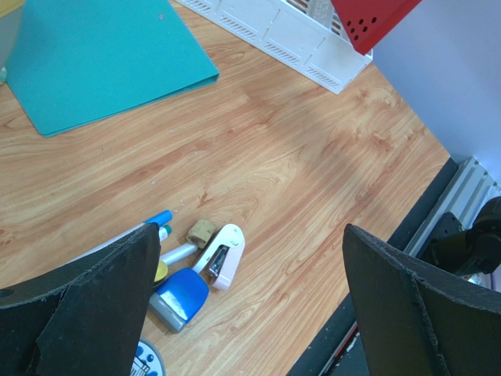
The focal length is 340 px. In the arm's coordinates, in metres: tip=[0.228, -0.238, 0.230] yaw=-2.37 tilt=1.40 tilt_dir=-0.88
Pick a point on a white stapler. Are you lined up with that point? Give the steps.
White stapler: at (221, 255)
Going straight down, the gripper lands at: (160, 308)
Error right in the picture ≈ 0.056 m
Error up in the picture ≈ 0.059 m
Picture right, in the arm's axes = (cos(yaw), sin(yaw)) = (cos(-2.37), sin(-2.37)) = (-0.717, -0.697)
Picture up, in the arm's axes = (-sin(yaw), cos(yaw)) = (0.697, -0.717)
Move = error right * picture right + error up * picture up = 0.056 * (-0.717, -0.697) + 0.059 * (0.697, -0.717) = (0.001, -0.081) m
Goal = tip + move = (0.228, -0.238) + (0.001, -0.081) = (0.229, -0.319) m
Distance to move = sqrt(0.001^2 + (-0.081)^2) = 0.081 m
Lined up (within 0.02 m)? 0.081 >= 0.02, so no
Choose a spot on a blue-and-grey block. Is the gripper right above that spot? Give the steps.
Blue-and-grey block: at (180, 292)
Going straight down, the gripper lands at: (160, 308)
Error right in the picture ≈ 0.016 m
Error up in the picture ≈ 0.016 m
Picture right, in the arm's axes = (cos(yaw), sin(yaw)) = (cos(-2.37), sin(-2.37)) = (-0.717, -0.697)
Picture up, in the arm's axes = (-sin(yaw), cos(yaw)) = (0.697, -0.717)
Move = error right * picture right + error up * picture up = 0.016 * (-0.717, -0.697) + 0.016 * (0.697, -0.717) = (0.000, -0.023) m
Goal = tip + move = (0.228, -0.238) + (0.000, -0.023) = (0.228, -0.261) m
Distance to move = sqrt(0.000^2 + (-0.023)^2) = 0.023 m
Lined up (within 0.02 m)? 0.023 >= 0.02, so no
